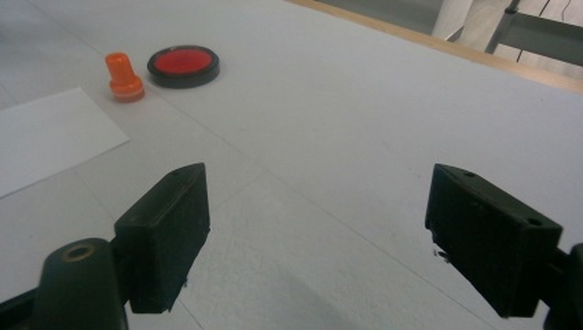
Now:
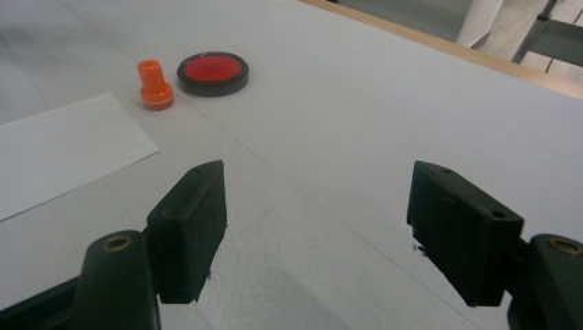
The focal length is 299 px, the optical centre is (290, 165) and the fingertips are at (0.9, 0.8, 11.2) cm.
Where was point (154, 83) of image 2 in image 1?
[123, 76]
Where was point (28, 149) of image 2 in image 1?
out of view
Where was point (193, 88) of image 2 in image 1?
[163, 80]
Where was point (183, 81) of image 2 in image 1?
[153, 74]
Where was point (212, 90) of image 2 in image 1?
[183, 81]
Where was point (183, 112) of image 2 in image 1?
[154, 103]
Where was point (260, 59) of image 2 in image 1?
[231, 52]
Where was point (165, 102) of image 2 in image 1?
[135, 94]
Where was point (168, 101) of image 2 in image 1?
[138, 93]
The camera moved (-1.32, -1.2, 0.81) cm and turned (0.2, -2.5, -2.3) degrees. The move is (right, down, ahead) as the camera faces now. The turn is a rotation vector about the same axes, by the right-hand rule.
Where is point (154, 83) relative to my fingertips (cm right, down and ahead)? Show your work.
Same point in image 1: (123, 76)
Lens distortion: small
Without the rotation = (123, 76) rotated by (-0.2, 2.5, 2.3) degrees = (143, 73)
Disparity in x = 143 - 154 = -11 px
Pixels from centre = 143 - 290 = -147 px
Depth = (focal length * move right - pixels from centre * move ahead) / disparity = (299 * (-1.32) - (-147) * 0.81) / (-11) = (-394.68 - (-119.07)) / (-11) = -275.61 / (-11) = 25.1 cm
Right of the camera = (x - centre x) * depth / focal length = (154 - 290) * 25.1 / 299 = -11.4 cm
Down from the camera = (y - centre y) * depth / focal length = (83 - 165) * 25.1 / 299 = -6.9 cm
From the fingertips = (right, down, depth) - fingertips = (-11.4, -6.9, 25.1) - (0.9, 0.8, 11.2) = (-12.3, -7.7, 13.9) cm
Is that point where the fingertips would close? no
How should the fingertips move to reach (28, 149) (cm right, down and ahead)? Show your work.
Same point in image 1: out of view, so can't triangulate
Estimated depth ~ 21.9 cm
Right of the camera ~ -19.4 cm
Down from the camera ~ -1.2 cm
From the fingertips = (right, down, depth) - fingertips = (-19.4, -1.2, 21.9) - (0.9, 0.8, 11.2) = (-20.3, -2.0, 10.7) cm
Is that point where the fingertips would close? no
